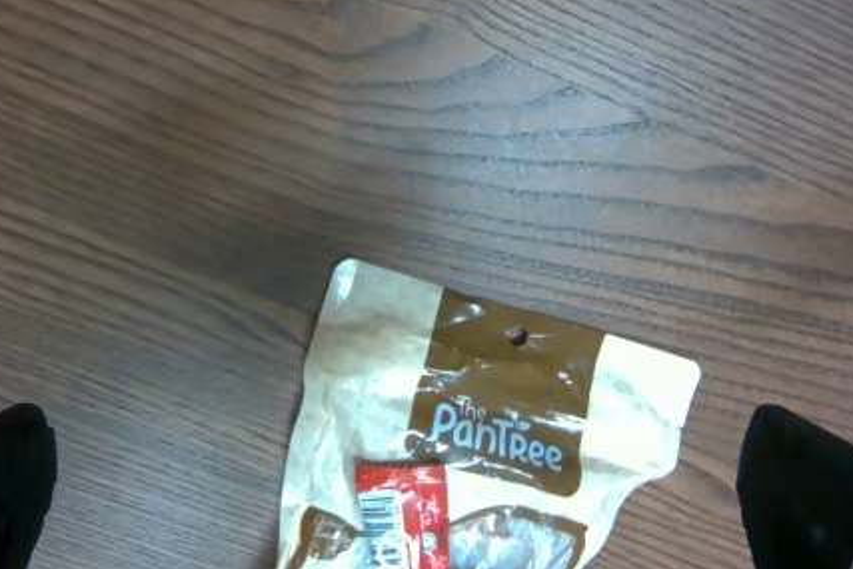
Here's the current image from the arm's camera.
In gripper-forward terms, how far away is the snack pouch from the tips? Give it in m. Answer in JSON.
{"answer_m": 0.118}

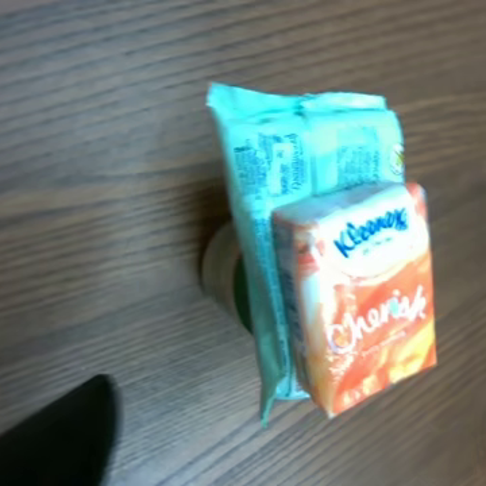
In gripper-forward terms, how far away is the pale green packet from the tips? Give it in m. Answer in JSON.
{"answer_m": 0.089}

